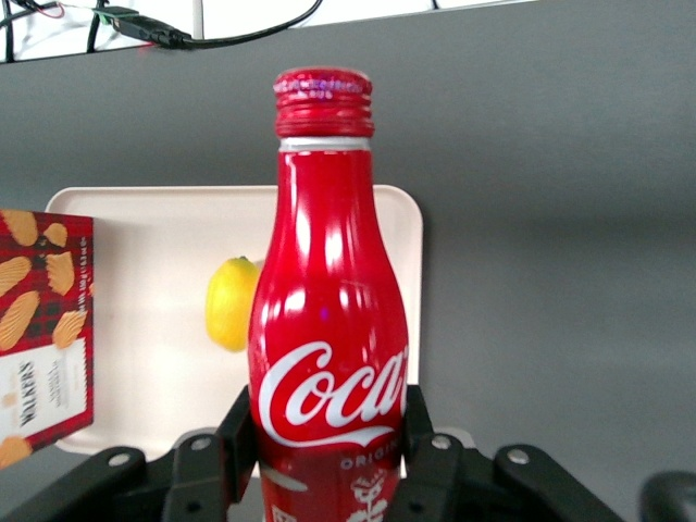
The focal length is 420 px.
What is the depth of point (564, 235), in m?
0.346
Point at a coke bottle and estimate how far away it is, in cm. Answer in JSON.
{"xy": [327, 328], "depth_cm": 11.0}
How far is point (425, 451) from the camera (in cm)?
10.2
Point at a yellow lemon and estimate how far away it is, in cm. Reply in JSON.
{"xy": [233, 282], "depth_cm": 34.9}
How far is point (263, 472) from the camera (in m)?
0.127
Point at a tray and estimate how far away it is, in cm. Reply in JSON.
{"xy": [165, 383], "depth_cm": 40.7}
